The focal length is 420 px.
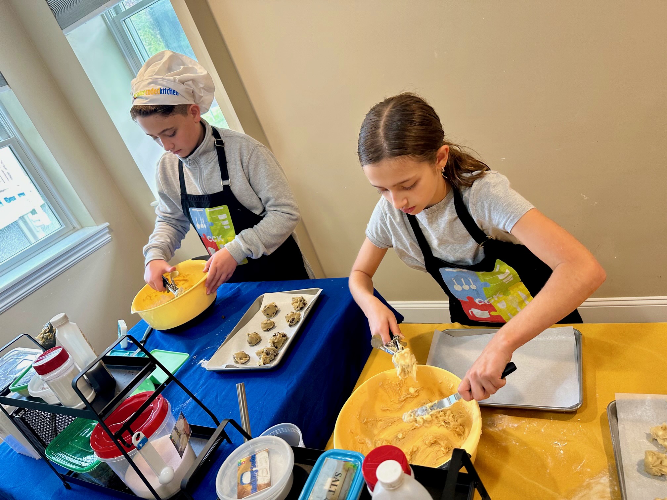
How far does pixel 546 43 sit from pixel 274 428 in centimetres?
183

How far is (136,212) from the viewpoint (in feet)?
10.6

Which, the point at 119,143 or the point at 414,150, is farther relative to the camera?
the point at 119,143

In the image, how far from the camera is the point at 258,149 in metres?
1.79

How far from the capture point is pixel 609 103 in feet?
5.82

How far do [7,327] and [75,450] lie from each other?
6.16 ft

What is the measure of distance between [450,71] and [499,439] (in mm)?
1637

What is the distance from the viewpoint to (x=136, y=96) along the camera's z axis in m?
1.56

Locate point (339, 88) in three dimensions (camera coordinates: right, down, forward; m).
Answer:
(0.03, -0.86, 2.23)

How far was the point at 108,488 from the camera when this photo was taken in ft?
3.46

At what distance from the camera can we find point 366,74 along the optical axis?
2.13m

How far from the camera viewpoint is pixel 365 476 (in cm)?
56

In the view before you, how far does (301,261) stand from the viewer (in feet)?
6.86

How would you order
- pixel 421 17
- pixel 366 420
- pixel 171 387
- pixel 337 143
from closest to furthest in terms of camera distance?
pixel 366 420
pixel 171 387
pixel 421 17
pixel 337 143

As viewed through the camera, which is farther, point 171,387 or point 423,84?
point 423,84

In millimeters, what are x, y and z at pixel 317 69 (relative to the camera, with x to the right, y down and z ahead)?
(-84, -964, 2229)

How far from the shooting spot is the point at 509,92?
6.26 ft

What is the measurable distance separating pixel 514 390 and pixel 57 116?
320 cm

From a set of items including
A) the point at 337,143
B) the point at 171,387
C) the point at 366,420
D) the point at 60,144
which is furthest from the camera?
the point at 60,144

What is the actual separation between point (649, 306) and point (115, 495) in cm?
246

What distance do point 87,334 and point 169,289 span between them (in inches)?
58.2

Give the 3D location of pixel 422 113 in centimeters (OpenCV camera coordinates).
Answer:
(24, -36, 111)

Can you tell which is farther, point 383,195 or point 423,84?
point 423,84
